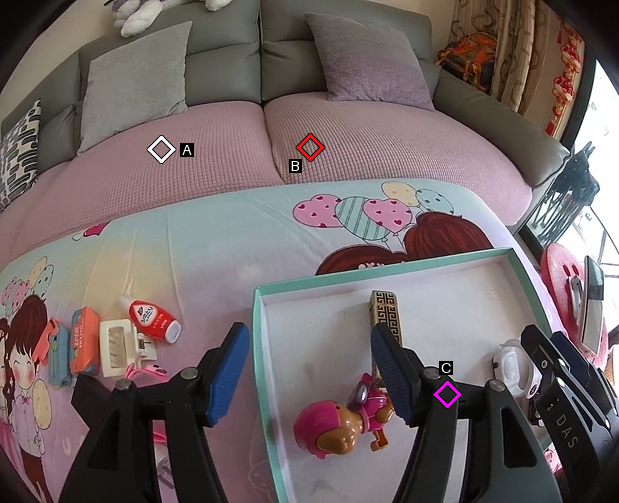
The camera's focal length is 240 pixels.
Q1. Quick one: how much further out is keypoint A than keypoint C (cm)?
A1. 30.8

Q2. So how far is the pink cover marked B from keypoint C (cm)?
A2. 41.7

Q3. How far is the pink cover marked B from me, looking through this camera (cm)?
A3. 38.7

